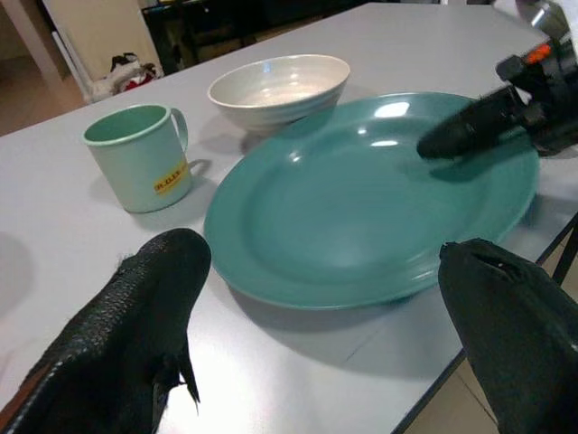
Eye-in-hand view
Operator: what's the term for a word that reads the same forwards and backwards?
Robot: A palindrome
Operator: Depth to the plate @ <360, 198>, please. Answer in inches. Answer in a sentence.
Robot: That's 11.5 inches.
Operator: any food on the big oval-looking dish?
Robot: No, it's empty.
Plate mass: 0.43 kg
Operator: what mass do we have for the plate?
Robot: 0.43 kg
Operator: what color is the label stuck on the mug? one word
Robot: Yellow
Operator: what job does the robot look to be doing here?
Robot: It seems to be handling a plate on a table with dishes.
